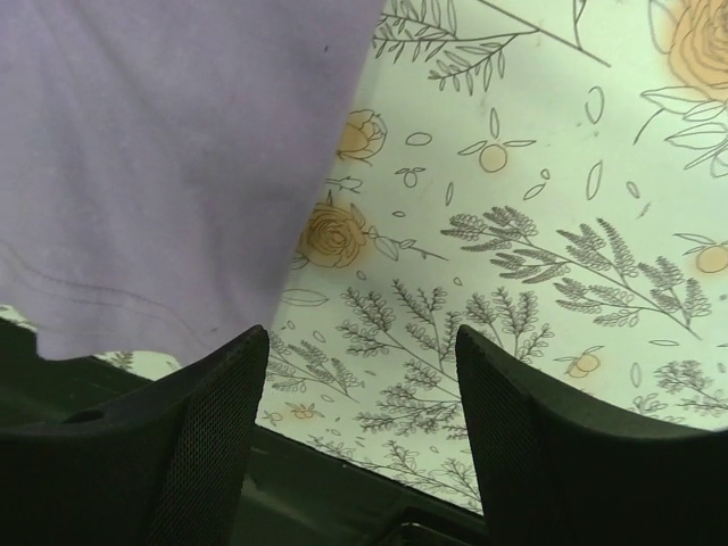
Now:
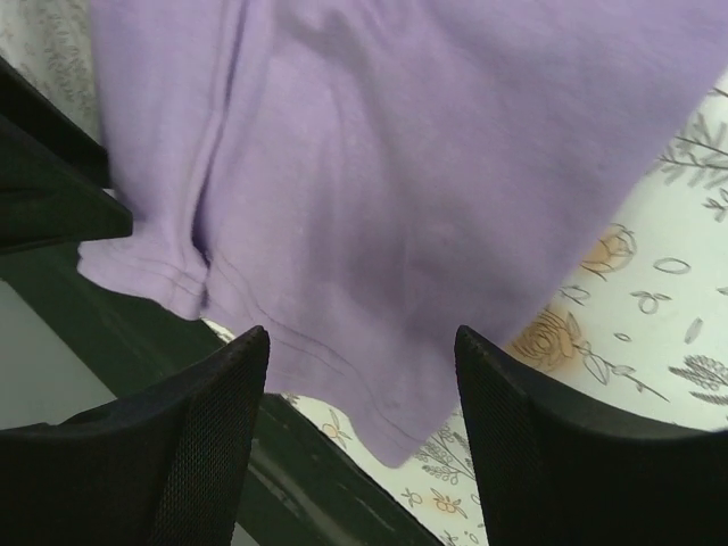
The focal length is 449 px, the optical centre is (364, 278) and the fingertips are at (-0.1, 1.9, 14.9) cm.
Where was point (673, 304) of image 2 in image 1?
[428, 173]
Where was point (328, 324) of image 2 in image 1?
[122, 269]
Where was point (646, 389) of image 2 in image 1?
[429, 255]
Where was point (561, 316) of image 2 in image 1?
[345, 208]
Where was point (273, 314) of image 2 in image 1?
[49, 272]
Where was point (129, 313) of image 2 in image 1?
out of view
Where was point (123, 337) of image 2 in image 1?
out of view
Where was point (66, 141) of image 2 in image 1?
out of view
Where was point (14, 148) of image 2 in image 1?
out of view
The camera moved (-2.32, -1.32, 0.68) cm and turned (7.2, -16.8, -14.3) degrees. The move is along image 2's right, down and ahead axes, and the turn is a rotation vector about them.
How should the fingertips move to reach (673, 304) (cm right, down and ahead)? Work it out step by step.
Same point in image 1: (428, 173)
Lens distortion: small
With the camera's turn undone = (428, 173) rotated by (-7.2, 16.8, 14.3) degrees = (588, 261)
Parallax in x = 588 - 673 = -85 px
Pixels from centre = 588 - 364 = 224 px
Depth = (focal length * move right - pixels from centre * move ahead) / parallax = (449 * (-2.32) - 224 * 0.68) / (-85) = (-1041.68 - 152.32) / (-85) = -1194 / (-85) = 14.0 cm
Right of the camera ~ 9.8 cm
Down from the camera ~ 0.8 cm
From the fingertips = (right, down, depth) - fingertips = (9.8, 0.8, 14.0) - (-0.1, 1.9, 14.9) = (9.9, -1.1, -0.9) cm
Between the fingers? no
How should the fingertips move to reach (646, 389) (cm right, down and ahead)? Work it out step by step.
Same point in image 1: (429, 255)
Lens distortion: small
With the camera's turn undone = (429, 255) rotated by (-7.2, 16.8, 14.3) degrees = (570, 348)
Parallax in x = 570 - 646 = -76 px
Pixels from centre = 570 - 364 = 206 px
Depth = (focal length * move right - pixels from centre * move ahead) / parallax = (449 * (-2.32) - 206 * 0.68) / (-76) = (-1041.68 - 140.08) / (-76) = -1181.76 / (-76) = 15.5 cm
Right of the camera ~ 9.9 cm
Down from the camera ~ 3.9 cm
From the fingertips = (right, down, depth) - fingertips = (9.9, 3.9, 15.5) - (-0.1, 1.9, 14.9) = (10.0, 2.0, 0.6) cm
Between the fingers? no
